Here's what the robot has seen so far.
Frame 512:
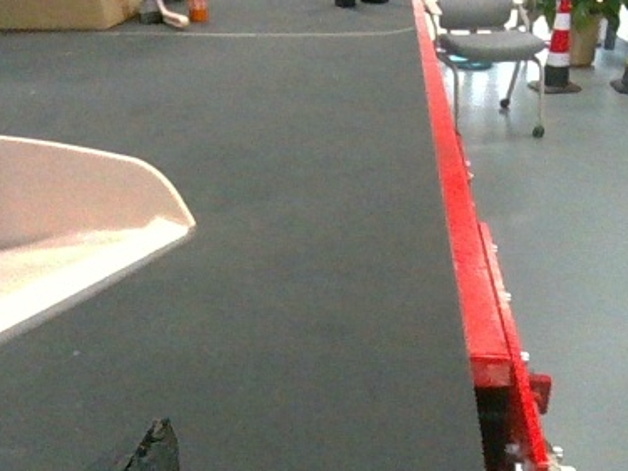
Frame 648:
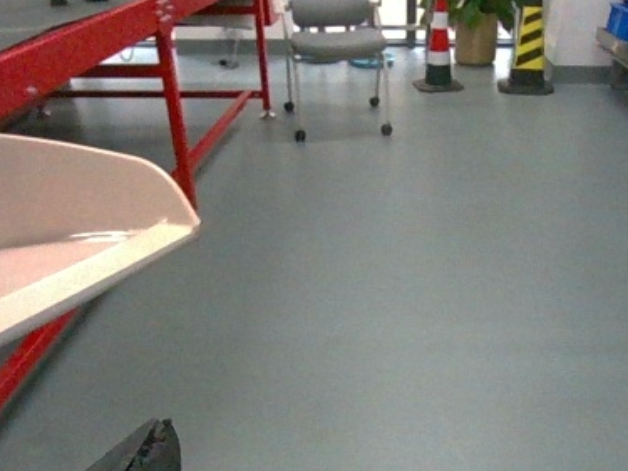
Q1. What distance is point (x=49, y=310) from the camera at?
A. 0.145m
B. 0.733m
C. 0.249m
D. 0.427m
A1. C. 0.249m

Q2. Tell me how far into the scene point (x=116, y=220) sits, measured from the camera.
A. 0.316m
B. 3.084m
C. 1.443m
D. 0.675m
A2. A. 0.316m

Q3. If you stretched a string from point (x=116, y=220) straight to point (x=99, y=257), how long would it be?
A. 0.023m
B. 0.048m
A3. B. 0.048m

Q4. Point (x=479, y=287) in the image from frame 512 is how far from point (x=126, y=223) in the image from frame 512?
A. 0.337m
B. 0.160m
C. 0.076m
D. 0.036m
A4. A. 0.337m

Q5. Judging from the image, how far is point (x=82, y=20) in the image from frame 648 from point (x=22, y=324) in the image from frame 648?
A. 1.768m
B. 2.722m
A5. A. 1.768m

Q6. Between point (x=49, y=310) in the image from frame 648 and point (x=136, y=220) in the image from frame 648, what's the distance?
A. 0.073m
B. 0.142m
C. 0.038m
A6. A. 0.073m

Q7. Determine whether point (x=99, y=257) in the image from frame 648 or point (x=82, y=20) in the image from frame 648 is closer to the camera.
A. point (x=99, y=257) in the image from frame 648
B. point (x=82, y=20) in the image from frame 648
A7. A. point (x=99, y=257) in the image from frame 648

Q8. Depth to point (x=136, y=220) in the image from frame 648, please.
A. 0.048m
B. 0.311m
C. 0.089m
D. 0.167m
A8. B. 0.311m

